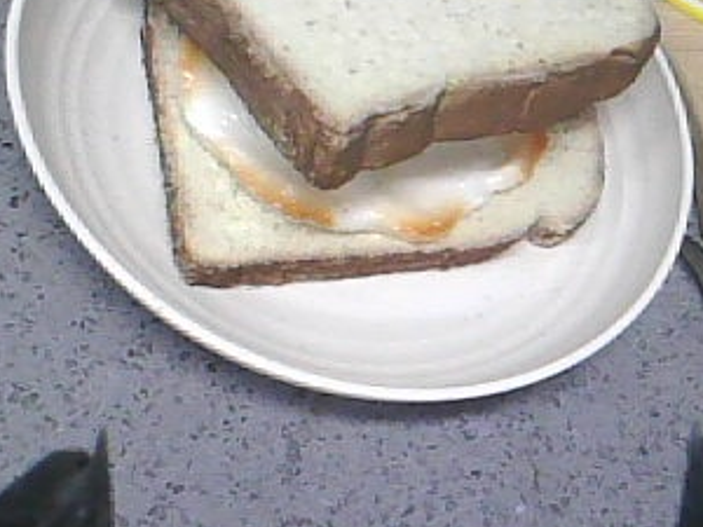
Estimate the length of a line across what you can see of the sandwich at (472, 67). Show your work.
Real size: about 14.0 cm
Edges: (150, 95), (649, 53)
Size in the image = sqrt((649 - 150)^2 + (95 - 53)^2) = 501 px
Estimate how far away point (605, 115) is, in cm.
36.3
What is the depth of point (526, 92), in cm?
29.6
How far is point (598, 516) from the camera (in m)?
0.302
